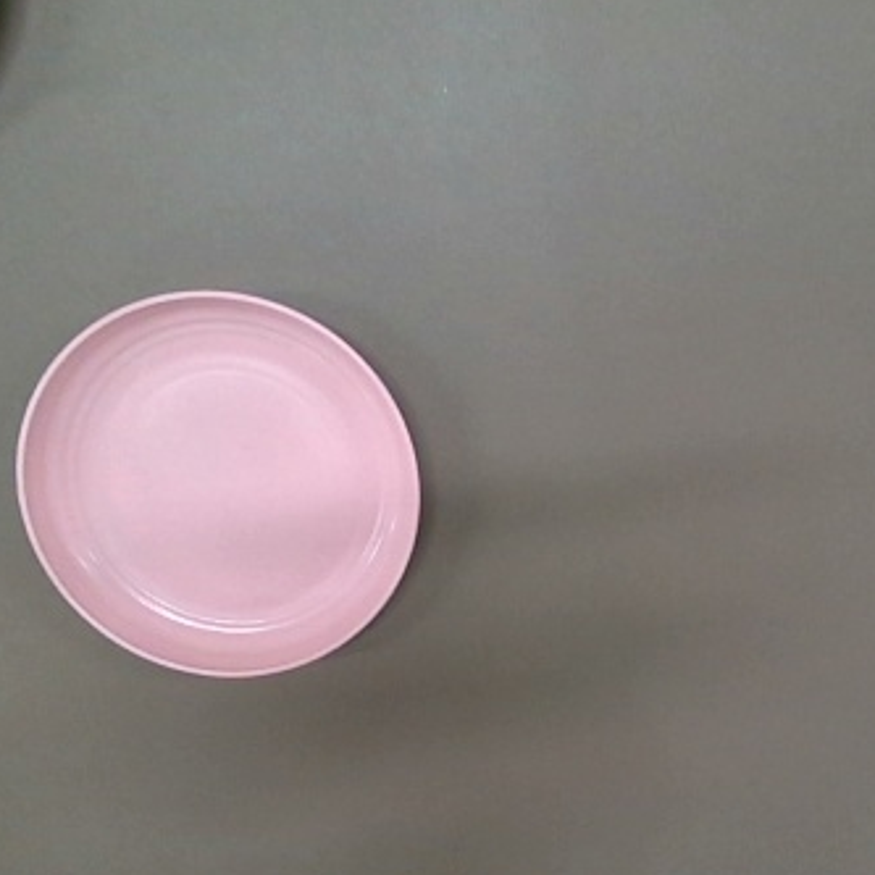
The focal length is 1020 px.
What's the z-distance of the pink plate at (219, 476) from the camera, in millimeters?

531 mm

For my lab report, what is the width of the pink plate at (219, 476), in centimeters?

19.7 cm

